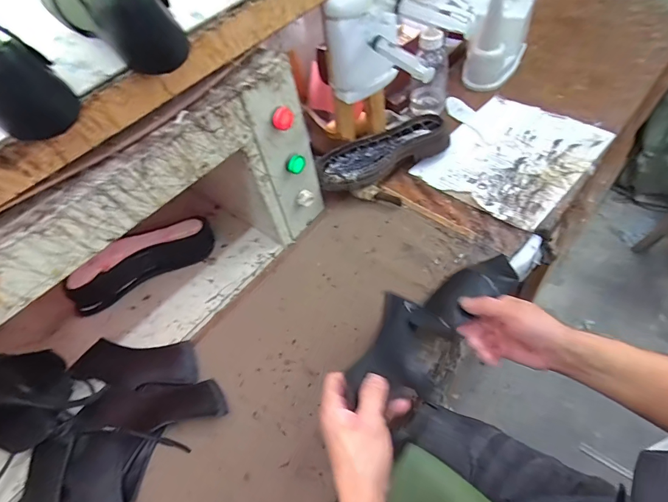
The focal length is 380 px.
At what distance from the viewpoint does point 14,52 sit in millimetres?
282

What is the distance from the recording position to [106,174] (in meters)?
0.38

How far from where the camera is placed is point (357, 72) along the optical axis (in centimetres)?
60.4

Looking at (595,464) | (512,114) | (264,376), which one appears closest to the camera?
(264,376)

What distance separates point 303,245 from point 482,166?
34.6 centimetres

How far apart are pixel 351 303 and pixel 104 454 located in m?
0.36

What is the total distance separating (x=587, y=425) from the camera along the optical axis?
1.00 m

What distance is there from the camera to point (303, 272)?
61.4 centimetres

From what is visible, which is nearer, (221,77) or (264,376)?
(221,77)

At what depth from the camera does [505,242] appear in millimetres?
582

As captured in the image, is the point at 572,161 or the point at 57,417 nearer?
the point at 57,417

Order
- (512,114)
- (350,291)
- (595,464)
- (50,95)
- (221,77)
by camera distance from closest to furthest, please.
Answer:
(50,95)
(221,77)
(350,291)
(512,114)
(595,464)

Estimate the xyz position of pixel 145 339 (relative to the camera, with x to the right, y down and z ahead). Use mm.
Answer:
(-278, 129, 561)

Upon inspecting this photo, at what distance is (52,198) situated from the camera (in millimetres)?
365

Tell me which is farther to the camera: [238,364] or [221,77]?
[238,364]

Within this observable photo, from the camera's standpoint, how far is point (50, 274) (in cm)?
36.9

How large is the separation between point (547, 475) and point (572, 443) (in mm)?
644

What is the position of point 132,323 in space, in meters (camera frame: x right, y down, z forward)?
(-0.306, 0.111, 0.581)

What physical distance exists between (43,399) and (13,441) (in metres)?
0.05

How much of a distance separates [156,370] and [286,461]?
223 mm

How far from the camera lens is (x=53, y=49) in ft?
1.38

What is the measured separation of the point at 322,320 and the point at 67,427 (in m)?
0.35

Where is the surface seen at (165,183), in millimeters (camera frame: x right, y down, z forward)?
(-184, -74, 417)
